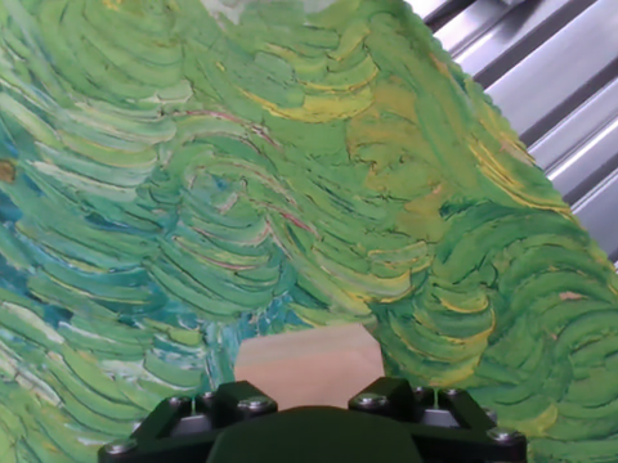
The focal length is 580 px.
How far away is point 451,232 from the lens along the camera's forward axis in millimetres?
301

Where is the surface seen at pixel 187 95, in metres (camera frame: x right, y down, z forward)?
(-0.061, -0.068, 0.292)

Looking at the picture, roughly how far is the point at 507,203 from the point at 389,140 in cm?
7.1

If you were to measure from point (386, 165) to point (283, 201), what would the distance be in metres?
0.057

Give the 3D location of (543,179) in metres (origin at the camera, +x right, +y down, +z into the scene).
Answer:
(0.124, -0.028, 0.306)

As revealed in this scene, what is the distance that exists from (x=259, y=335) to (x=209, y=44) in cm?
14.8

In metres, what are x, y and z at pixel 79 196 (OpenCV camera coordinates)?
(-0.112, -0.017, 0.287)

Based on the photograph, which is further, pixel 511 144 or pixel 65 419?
pixel 511 144

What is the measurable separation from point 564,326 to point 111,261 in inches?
9.23

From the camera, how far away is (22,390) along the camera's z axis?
28.4cm

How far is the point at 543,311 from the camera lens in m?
0.304

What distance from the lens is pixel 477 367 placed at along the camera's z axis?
11.84 inches

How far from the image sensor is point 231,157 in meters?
0.293

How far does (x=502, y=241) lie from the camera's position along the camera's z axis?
0.995 feet

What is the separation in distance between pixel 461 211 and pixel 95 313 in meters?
0.191

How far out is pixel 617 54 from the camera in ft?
1.024

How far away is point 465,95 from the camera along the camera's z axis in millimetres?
302

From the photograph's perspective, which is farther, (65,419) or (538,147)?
(538,147)

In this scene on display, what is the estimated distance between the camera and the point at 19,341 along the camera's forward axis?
284 millimetres

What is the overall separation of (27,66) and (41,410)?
16.7cm
